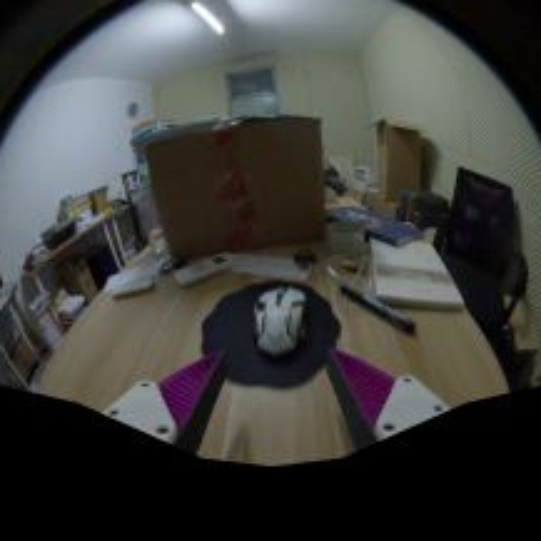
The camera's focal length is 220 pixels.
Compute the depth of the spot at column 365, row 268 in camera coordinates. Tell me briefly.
Looking through the camera, the spot at column 365, row 268 is about 414 mm away.
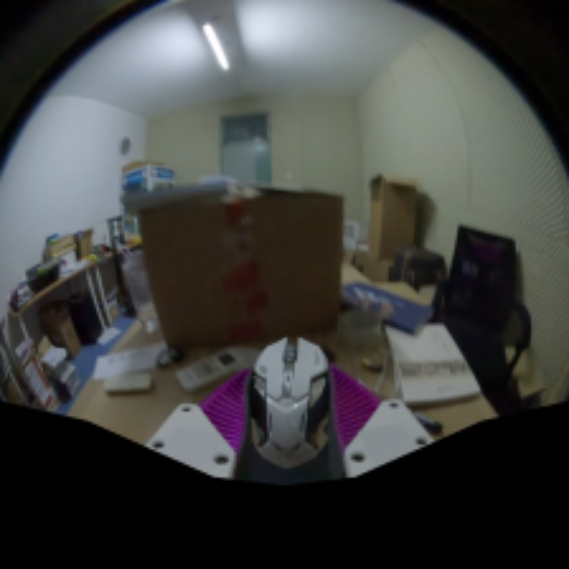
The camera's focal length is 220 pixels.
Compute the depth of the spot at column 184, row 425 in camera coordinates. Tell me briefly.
Looking through the camera, the spot at column 184, row 425 is about 77 mm away.
